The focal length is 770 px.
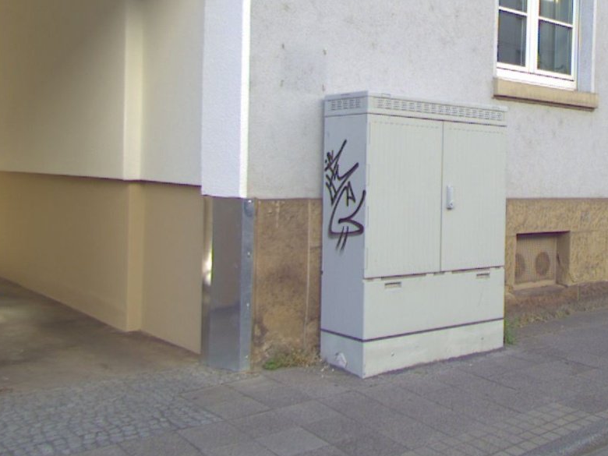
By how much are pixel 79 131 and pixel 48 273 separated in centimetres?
170

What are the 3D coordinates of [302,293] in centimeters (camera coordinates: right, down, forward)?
(1, 44, 550)

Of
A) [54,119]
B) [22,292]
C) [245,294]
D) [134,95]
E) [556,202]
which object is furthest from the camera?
[22,292]

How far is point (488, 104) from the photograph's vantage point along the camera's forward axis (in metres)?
5.69

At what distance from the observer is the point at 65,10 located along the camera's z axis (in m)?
7.56

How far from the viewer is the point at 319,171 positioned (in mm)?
5579

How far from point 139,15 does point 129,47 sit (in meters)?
0.27

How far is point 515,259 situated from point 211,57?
316 cm

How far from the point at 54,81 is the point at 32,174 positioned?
1.28m

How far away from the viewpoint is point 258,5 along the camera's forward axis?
5.16m

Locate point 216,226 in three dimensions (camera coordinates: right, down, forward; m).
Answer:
(-0.57, -0.02, 5.43)

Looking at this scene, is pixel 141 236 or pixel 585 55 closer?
pixel 141 236

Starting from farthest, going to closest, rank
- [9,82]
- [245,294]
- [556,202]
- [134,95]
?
[9,82] → [556,202] → [134,95] → [245,294]

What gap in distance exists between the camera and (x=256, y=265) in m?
5.24

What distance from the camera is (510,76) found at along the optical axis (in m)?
6.52

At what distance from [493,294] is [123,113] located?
10.7 ft

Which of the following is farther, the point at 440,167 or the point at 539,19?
the point at 539,19

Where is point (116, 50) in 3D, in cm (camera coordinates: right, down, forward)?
(-149, -140, 656)

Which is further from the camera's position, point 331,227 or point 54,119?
point 54,119

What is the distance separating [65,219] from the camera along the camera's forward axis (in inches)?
310

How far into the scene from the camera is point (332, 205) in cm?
545

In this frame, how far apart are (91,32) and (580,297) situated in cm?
508

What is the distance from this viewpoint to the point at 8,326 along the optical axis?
6.83 m
